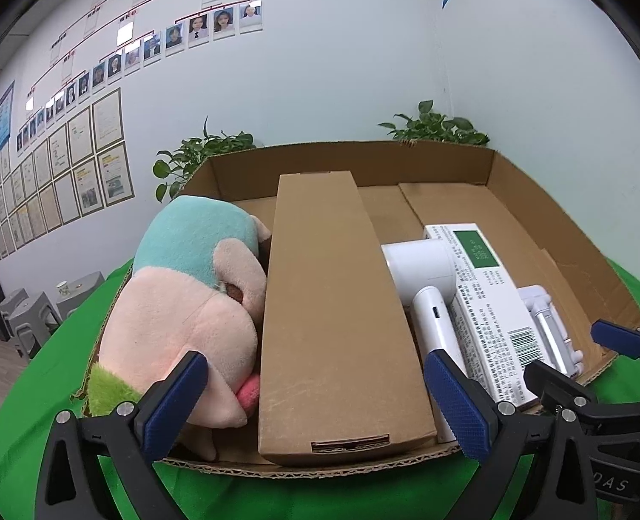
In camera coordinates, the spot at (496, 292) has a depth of 175 mm.
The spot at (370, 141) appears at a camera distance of 336 mm.
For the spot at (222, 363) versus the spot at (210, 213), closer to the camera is the spot at (222, 363).
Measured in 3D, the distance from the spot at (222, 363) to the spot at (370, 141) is 332 mm.
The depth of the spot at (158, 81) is 842 mm.
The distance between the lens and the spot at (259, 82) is 914 mm.
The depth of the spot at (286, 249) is 190 mm.
